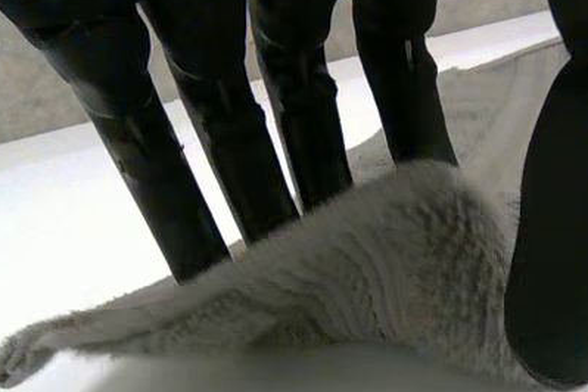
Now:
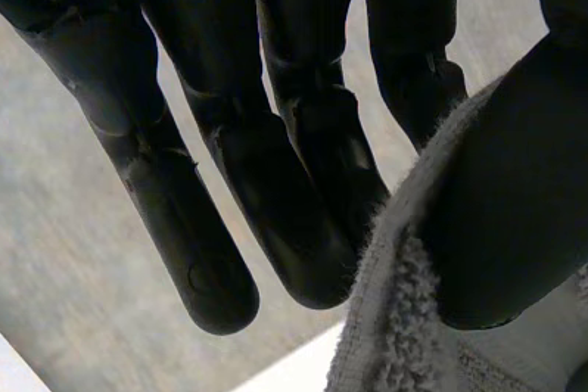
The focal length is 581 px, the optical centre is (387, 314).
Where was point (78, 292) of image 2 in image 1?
out of view
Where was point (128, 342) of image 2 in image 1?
out of view
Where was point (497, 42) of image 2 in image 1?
out of view
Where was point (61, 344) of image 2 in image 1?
out of view
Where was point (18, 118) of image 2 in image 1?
out of view
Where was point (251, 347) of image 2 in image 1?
out of view
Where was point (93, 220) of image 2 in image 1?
out of view
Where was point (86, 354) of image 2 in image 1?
out of view
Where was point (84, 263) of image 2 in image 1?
out of view
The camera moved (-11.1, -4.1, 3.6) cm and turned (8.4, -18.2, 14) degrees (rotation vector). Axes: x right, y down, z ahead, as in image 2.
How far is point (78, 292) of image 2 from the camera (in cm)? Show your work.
Same point in image 1: out of view, so can't triangulate
Depth: about 59.7 cm
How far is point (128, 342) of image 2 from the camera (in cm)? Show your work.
Same point in image 1: out of view, so can't triangulate
Depth: about 61.9 cm
